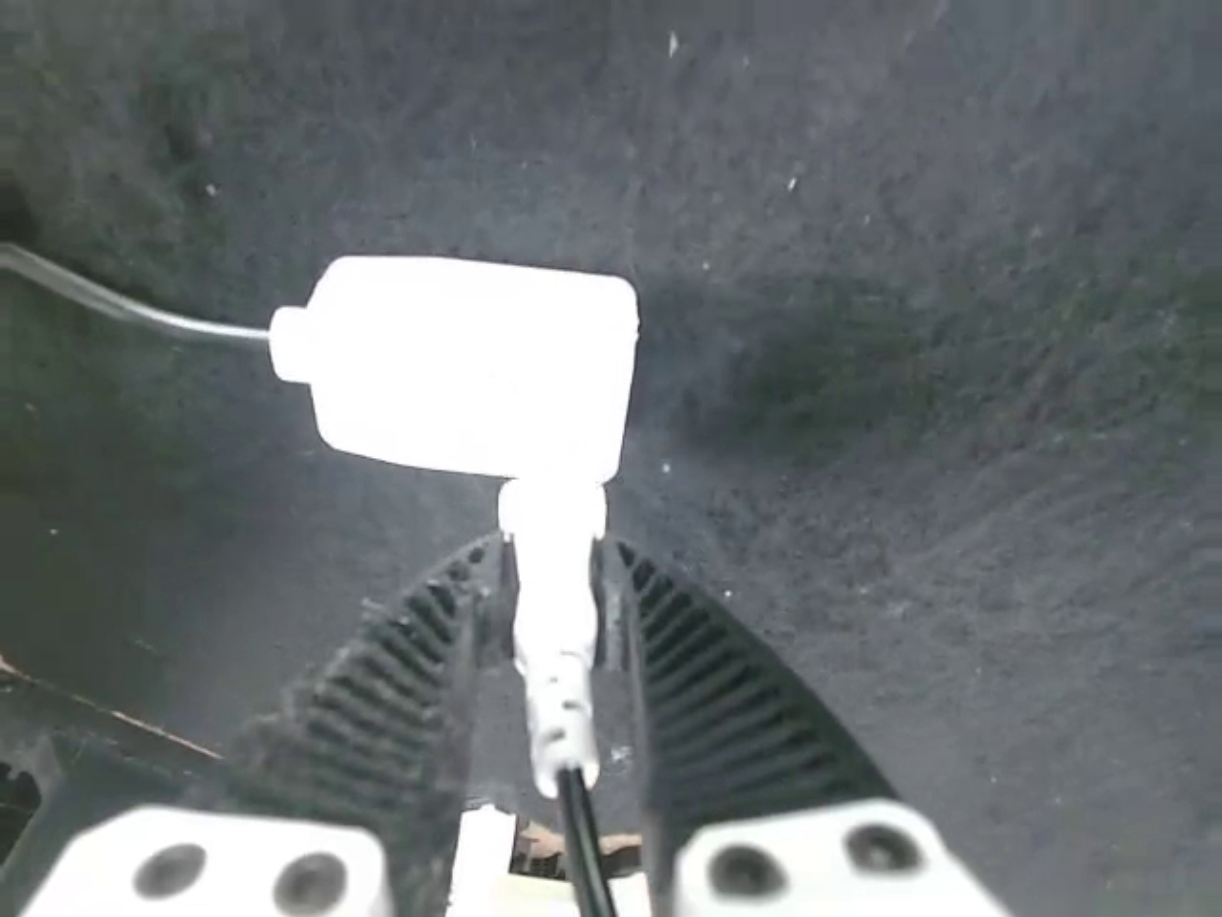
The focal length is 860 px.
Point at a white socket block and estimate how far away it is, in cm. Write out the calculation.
Pixel: (443, 363)
Opposite edges: (272, 346), (629, 384)
Span in the image = √((629 - 272)² + (384 - 346)²) = 359 px
Physical span ≈ 5.7 cm
Distance = focal length · physical span / span in the image = 860 · 5.7 / 359 = 13.7 cm
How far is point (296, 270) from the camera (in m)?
0.14
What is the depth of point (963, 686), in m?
0.19
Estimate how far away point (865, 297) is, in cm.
13.5
